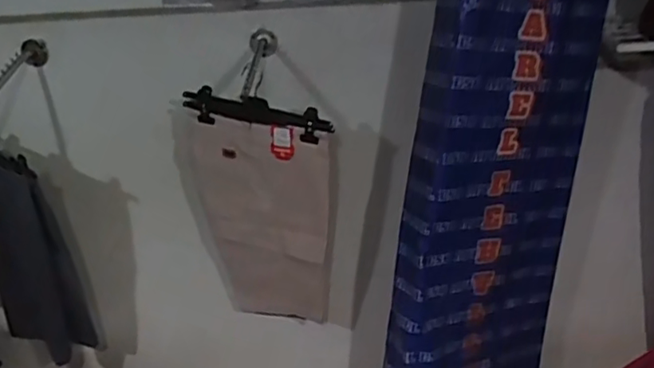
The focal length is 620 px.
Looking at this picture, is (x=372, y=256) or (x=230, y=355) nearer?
(x=372, y=256)

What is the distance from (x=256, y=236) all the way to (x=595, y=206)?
75.1cm

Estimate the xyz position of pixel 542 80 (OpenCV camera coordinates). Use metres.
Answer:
(0.380, -0.182, 1.091)

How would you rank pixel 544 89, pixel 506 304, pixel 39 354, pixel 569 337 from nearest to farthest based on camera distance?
pixel 544 89
pixel 506 304
pixel 569 337
pixel 39 354

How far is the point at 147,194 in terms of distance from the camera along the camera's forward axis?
4.900 feet

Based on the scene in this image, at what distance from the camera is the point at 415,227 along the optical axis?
1219mm

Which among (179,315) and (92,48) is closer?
(92,48)

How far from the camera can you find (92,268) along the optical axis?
161.2 cm

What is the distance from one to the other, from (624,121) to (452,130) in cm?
44.8

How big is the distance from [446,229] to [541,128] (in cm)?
26.2

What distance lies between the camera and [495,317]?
1.35 metres

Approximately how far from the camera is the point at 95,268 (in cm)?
161.1

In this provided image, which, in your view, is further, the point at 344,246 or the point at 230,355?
the point at 230,355

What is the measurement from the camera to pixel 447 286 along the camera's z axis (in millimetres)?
1263

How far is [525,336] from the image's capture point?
1424mm

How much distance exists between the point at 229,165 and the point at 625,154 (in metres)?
0.86

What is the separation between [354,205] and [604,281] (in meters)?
0.65

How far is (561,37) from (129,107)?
1.03 m

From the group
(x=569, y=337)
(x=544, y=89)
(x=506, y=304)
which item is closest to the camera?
(x=544, y=89)

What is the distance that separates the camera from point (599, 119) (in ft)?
4.04

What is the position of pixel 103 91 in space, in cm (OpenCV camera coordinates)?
(-55.7, -23.1, 154.1)

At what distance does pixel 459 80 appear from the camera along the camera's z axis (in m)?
1.06

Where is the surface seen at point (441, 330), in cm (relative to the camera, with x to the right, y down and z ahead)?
(23.6, 30.2, 127.7)
